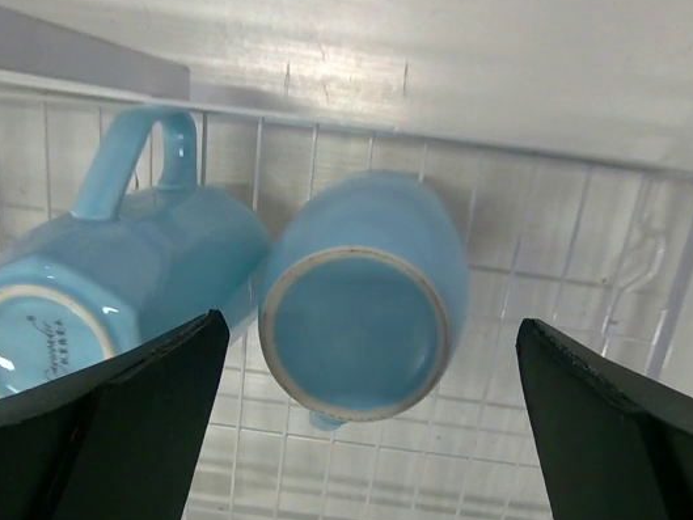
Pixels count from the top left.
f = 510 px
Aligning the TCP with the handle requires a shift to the left.
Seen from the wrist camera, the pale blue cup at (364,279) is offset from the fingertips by 0.2 cm to the left.
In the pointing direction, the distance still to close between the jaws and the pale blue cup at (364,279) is 1.2 cm.
